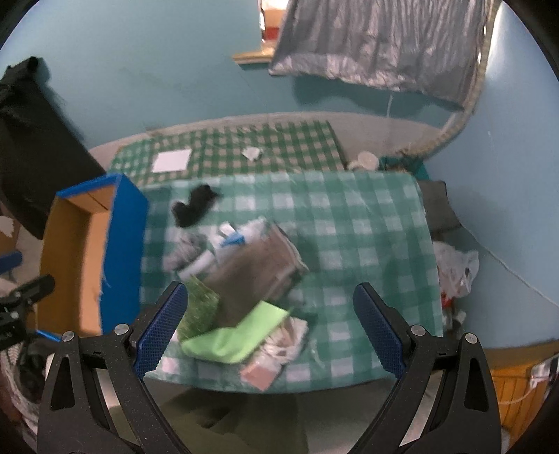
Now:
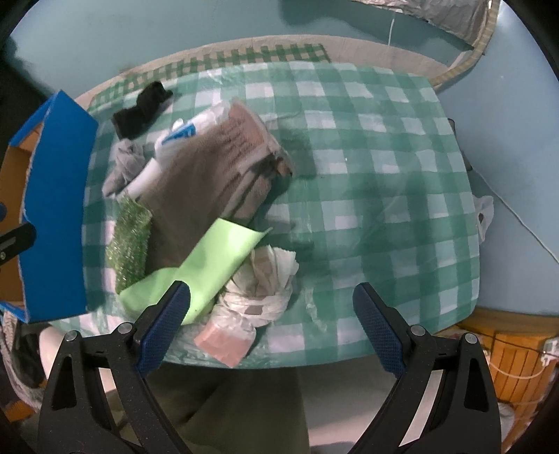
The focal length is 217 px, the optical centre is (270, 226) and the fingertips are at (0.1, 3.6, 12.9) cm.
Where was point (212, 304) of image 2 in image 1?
[255, 350]
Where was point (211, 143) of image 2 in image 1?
[259, 256]
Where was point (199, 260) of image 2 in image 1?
[248, 324]
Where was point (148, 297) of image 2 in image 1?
[211, 345]
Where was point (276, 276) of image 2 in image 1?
[295, 334]
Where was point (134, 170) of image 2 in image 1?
[192, 255]
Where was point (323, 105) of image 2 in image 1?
[328, 215]
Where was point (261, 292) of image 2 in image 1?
[286, 343]
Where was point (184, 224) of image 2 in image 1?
[239, 302]
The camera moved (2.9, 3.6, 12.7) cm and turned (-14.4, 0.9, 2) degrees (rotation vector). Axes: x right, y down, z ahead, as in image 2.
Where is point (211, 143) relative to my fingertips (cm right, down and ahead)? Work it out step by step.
Match in image 1: (259, 256)
Lens distortion: too large to triangulate
Depth ≈ 16.1 cm
Right of the camera ≈ -4.7 cm
Down from the camera ≈ -6.7 cm
From the fingertips = (right, down, depth) - fingertips = (-4.7, -6.7, 16.1) - (0.1, 3.6, 12.9) = (-4.8, -10.3, 3.2) cm
Between the fingers? no
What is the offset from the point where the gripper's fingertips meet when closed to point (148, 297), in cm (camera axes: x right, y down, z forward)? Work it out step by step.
Match in image 1: (211, 345)
Lens distortion: too large to triangulate
Depth ≈ 16.7 cm
Right of the camera ≈ -11.1 cm
Down from the camera ≈ 6.5 cm
From the fingertips = (right, down, depth) - fingertips = (-11.1, 6.5, 16.7) - (0.1, 3.6, 12.9) = (-11.2, 2.9, 3.8) cm
Between the fingers? no
